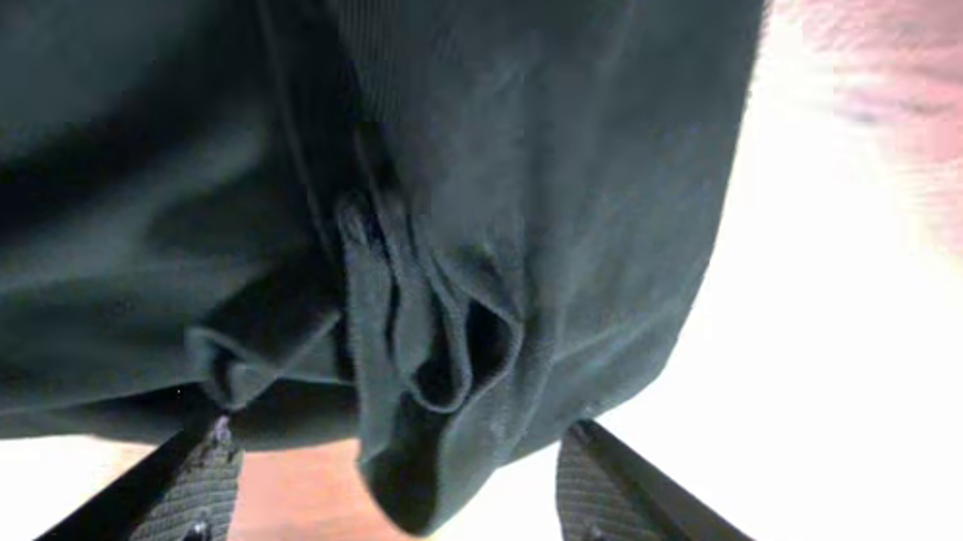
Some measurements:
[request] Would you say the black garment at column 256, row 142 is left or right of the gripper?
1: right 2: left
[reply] 2
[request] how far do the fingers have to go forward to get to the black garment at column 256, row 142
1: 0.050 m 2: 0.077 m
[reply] 2
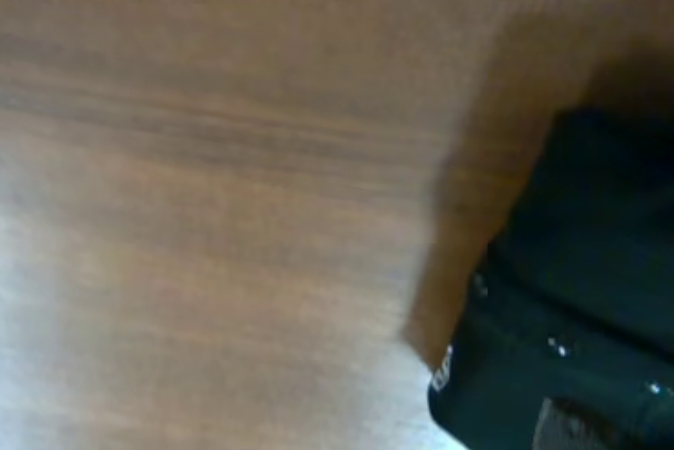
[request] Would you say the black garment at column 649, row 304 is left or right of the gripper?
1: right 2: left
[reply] 1
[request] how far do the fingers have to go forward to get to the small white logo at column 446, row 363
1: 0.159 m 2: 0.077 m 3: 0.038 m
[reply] 1
